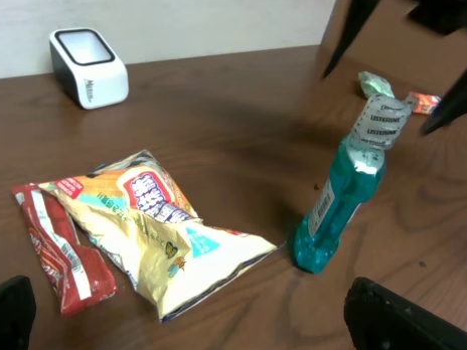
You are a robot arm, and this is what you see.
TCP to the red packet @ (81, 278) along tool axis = 4.9 in
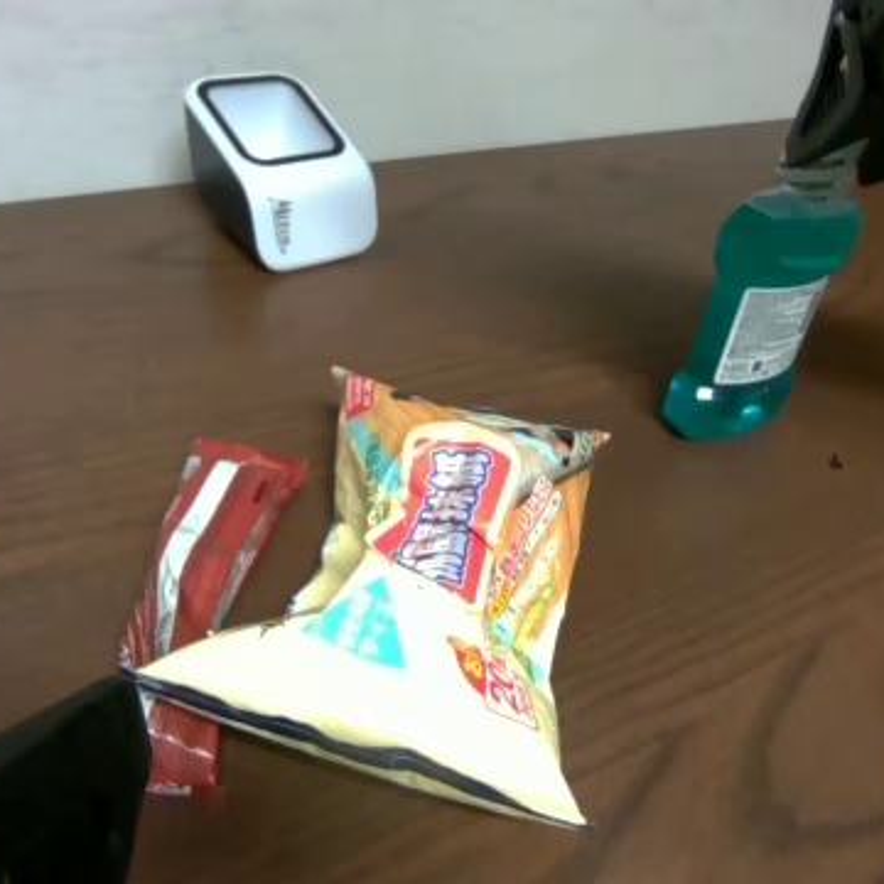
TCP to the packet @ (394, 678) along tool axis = 4.5 in
